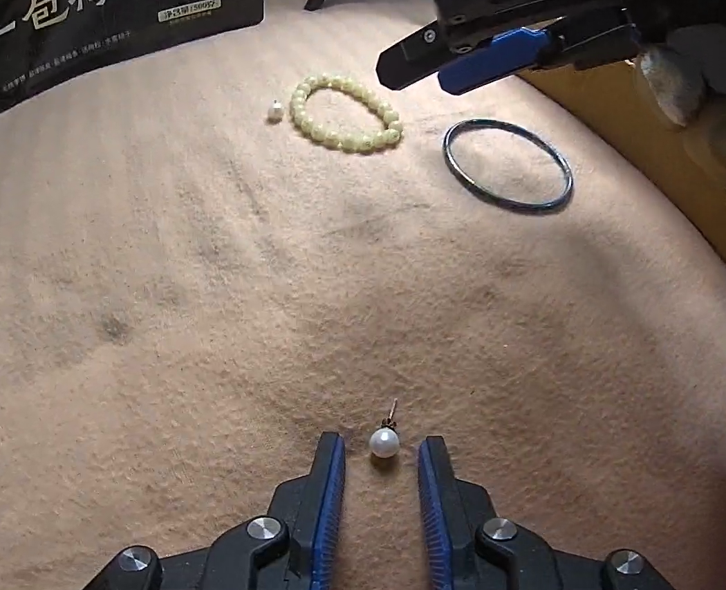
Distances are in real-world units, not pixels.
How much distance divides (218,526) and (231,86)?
8.71 inches

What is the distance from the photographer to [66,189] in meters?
0.166

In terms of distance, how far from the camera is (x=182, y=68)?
22.9 centimetres

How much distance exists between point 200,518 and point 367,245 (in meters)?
0.111

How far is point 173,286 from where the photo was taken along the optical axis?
143 millimetres

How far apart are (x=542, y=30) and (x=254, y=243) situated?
150mm

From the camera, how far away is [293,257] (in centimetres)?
15.4

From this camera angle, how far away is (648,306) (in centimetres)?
16.3

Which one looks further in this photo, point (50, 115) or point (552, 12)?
point (50, 115)

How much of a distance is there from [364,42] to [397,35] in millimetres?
33

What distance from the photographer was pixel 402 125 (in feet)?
0.683

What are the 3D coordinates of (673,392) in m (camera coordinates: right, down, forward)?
(0.130, 0.037, 0.140)

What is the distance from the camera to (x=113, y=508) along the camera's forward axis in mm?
99

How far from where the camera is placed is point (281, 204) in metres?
0.168

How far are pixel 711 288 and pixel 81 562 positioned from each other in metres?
0.305

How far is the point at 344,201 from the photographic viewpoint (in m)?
0.172

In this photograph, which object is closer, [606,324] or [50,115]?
[606,324]

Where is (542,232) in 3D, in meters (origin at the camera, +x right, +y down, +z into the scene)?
(0.079, -0.029, 0.177)

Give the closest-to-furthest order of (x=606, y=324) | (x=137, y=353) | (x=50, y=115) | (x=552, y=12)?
(x=552, y=12), (x=137, y=353), (x=606, y=324), (x=50, y=115)

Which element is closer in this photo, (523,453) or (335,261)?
(523,453)

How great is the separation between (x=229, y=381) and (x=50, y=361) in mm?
71

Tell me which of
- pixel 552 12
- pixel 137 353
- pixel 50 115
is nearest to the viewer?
pixel 552 12

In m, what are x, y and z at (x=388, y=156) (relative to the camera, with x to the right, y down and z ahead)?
(0.011, -0.065, 0.192)
